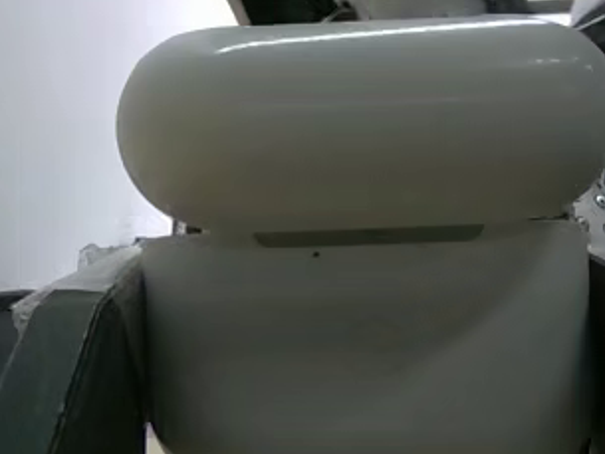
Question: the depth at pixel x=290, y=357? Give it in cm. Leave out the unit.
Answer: 8.7

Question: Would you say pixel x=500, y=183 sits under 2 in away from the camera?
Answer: No.

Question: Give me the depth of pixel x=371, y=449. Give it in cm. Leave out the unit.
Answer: 8.6

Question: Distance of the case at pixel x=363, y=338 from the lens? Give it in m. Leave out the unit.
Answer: 0.086

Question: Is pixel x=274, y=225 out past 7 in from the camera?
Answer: No.

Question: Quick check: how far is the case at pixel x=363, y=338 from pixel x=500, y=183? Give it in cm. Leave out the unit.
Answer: 2.2

